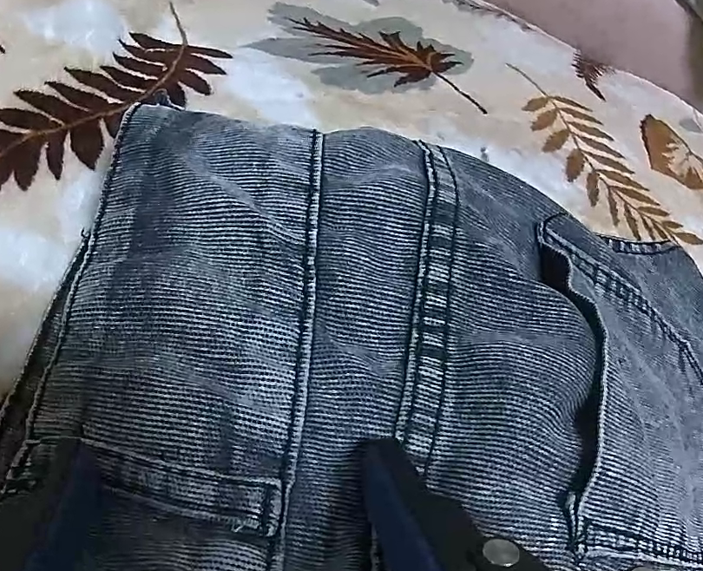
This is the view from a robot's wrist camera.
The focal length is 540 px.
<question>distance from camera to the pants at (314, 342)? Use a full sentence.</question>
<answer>The camera sees the pants at (314, 342) at a depth of 129mm.</answer>
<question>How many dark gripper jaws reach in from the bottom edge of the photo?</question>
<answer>Two jaws</answer>
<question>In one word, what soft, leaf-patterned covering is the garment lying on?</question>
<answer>Blanket</answer>
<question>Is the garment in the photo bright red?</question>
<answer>No, the garment is a faded grey-black.</answer>
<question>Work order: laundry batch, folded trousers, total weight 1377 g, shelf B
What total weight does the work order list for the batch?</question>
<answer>1377 g</answer>
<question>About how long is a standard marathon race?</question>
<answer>A marathon is about 42.2 kilometres long.</answer>
